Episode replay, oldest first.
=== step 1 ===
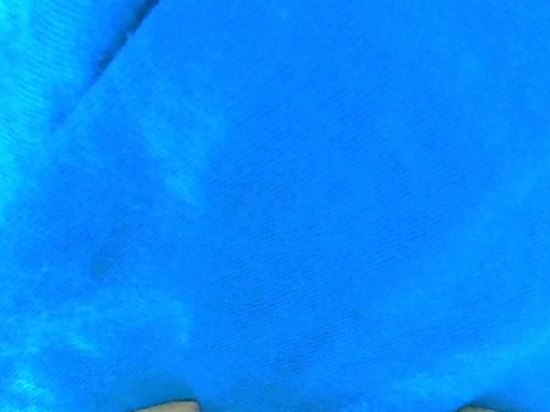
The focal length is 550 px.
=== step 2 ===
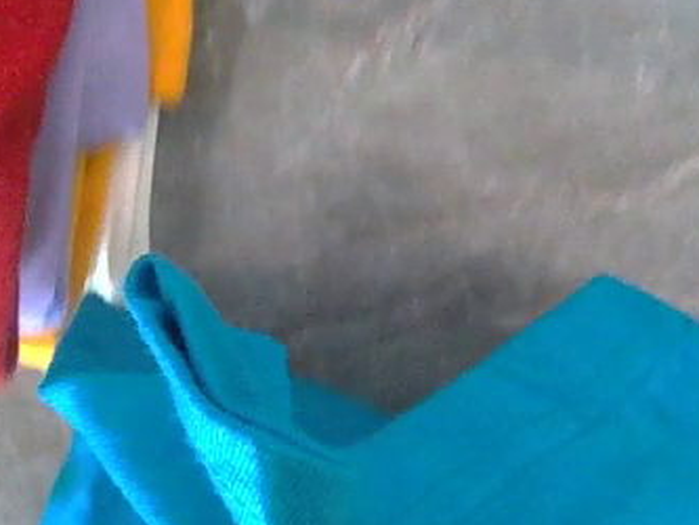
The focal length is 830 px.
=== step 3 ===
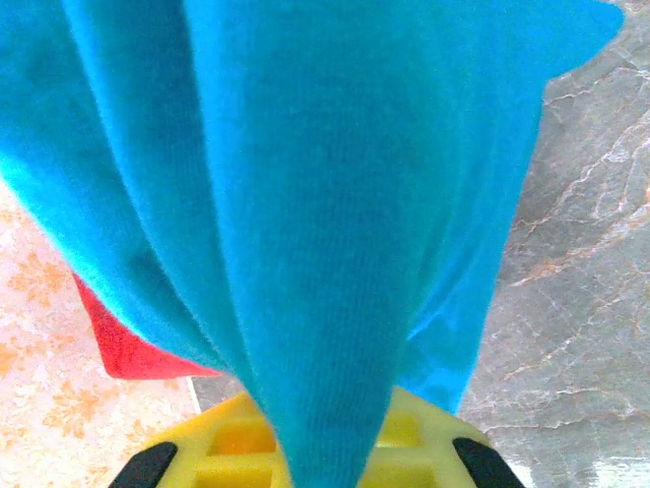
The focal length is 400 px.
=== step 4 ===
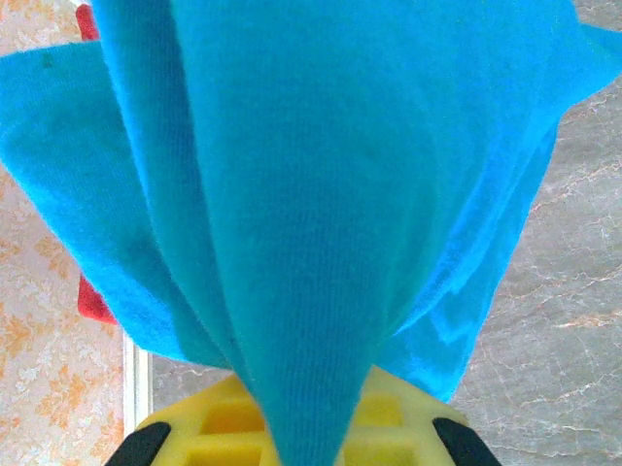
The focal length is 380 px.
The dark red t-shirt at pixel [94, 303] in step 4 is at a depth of 28.1 centimetres.
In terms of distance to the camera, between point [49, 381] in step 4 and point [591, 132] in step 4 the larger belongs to point [49, 381] in step 4.
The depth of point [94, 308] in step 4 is 28.1 centimetres.
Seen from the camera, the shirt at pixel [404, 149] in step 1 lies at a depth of 7.0 centimetres.
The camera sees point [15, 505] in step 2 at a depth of 24.6 centimetres.
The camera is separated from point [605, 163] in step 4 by 28.6 centimetres.
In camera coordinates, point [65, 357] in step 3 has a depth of 41.7 centimetres.
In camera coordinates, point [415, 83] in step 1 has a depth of 6.6 centimetres.
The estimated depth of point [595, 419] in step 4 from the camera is 28.9 centimetres.
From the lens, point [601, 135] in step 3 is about 24.6 centimetres away.
